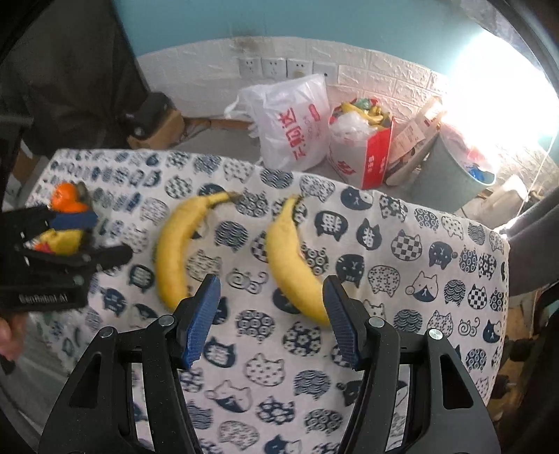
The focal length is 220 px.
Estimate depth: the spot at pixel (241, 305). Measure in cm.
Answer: 22.3 centimeters
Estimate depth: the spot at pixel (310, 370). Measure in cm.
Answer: 18.7 centimeters
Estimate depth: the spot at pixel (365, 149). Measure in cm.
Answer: 48.4 centimeters
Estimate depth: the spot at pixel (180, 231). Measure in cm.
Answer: 22.5 centimeters
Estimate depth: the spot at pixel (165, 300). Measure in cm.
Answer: 20.2 centimeters
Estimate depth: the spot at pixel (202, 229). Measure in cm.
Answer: 25.5 centimeters
